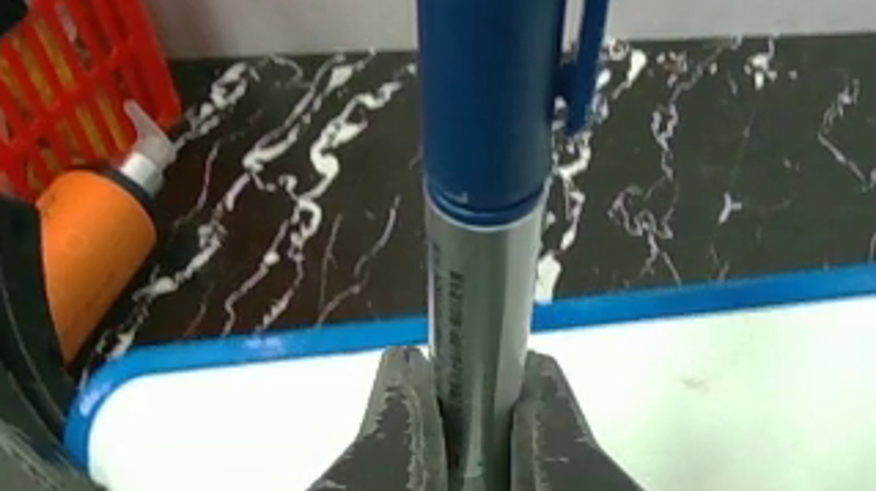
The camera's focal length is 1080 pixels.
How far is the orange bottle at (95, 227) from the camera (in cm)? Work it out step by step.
True span ≈ 5.3 cm
Endpoints: (47, 193), (143, 262)
Span in pixels = √((143 - 47)² + (262 - 193)²) = 118 px
Distance = focal length · true span / span in pixels = 1080 · 5.3 / 118 = 48.5 cm
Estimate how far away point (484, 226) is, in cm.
9.4
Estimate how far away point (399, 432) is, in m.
0.112
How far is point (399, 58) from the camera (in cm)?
62.1
